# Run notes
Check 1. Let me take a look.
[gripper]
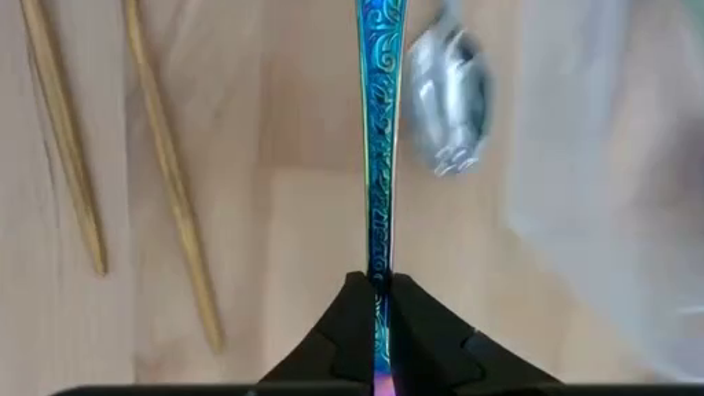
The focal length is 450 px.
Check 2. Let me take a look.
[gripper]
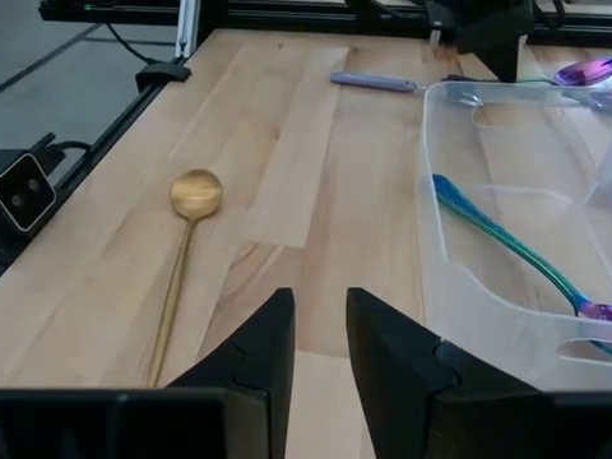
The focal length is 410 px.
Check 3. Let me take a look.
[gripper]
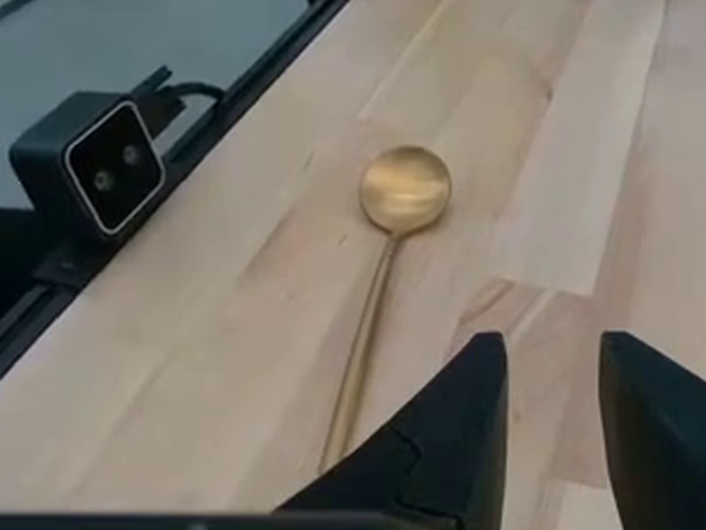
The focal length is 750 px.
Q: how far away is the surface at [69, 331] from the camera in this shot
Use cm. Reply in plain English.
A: The depth is 30.2cm.
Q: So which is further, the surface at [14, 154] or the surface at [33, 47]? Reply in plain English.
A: That's the surface at [33, 47].
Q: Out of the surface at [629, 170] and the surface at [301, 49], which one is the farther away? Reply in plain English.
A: Farther: the surface at [301, 49]
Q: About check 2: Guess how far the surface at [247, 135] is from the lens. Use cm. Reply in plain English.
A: Roughly 38.8cm from the viewpoint.
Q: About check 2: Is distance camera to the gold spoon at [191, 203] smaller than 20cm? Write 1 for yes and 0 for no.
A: 0
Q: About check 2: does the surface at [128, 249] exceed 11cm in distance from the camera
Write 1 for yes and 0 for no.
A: 1
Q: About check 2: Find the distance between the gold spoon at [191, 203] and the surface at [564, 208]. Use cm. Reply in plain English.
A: Approximately 28.0cm.
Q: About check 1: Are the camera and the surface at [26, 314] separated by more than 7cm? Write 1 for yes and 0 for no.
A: 1
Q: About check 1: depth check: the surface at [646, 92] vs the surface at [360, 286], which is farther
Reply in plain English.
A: The surface at [646, 92] is the farther one.
